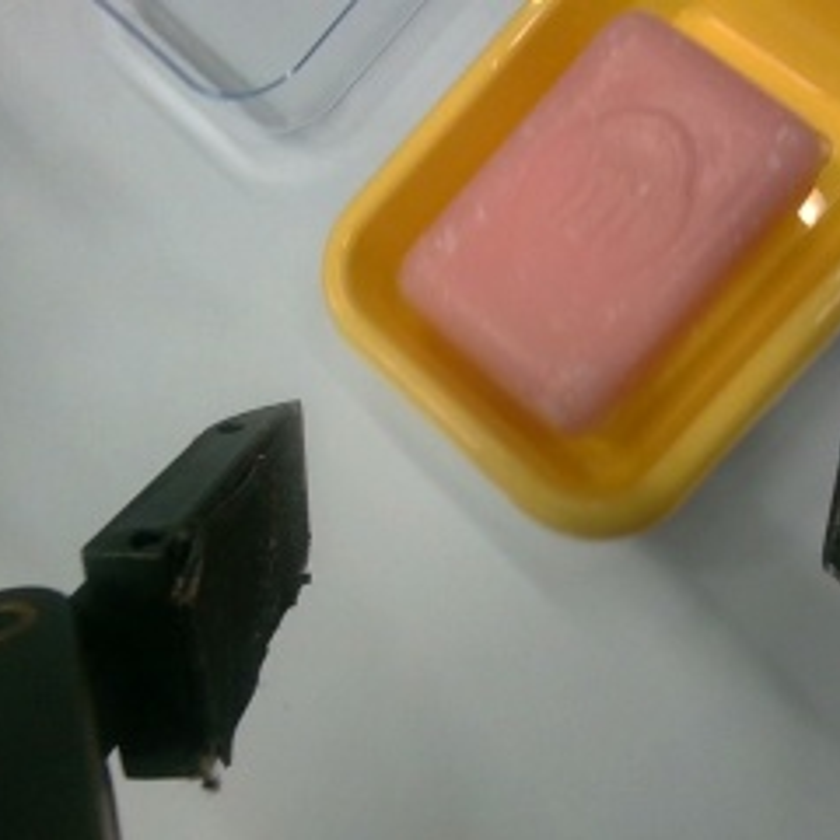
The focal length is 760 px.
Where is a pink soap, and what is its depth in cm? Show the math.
Position in the image: (610, 215)
Edges: (479, 368), (737, 73)
Size in pixels = sqrt((737 - 479)^2 + (368 - 73)^2) = 392 px
True size: about 7.5 cm
Distance from the camera = focal length * true size / size in pixels = 760 * 7.5 / 392 = 14.5 cm
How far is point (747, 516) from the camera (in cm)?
17.4
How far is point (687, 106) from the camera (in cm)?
14.5
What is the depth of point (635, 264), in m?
0.14
